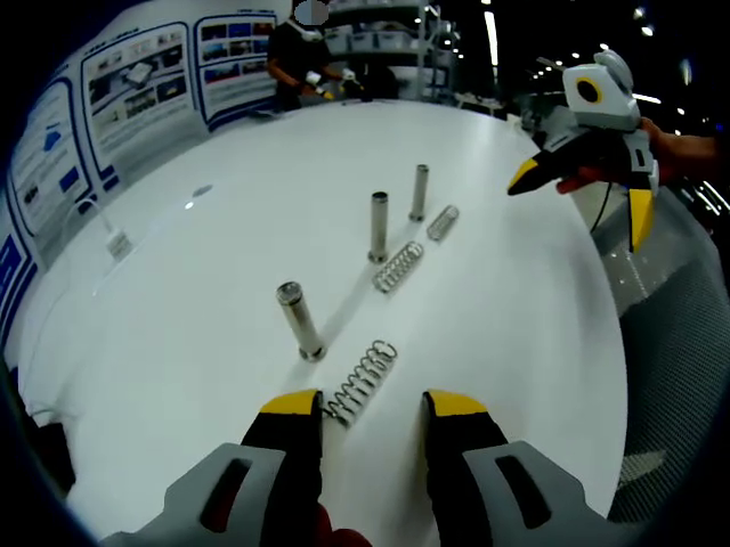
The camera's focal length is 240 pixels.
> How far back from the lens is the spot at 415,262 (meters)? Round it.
0.20 meters.
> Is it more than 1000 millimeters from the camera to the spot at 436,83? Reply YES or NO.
YES.
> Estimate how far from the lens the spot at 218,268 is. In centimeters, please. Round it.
19 centimeters.
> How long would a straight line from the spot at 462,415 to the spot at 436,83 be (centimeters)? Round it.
406 centimeters.
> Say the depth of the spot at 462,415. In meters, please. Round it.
0.08 meters.
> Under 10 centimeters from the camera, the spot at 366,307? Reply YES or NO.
NO.
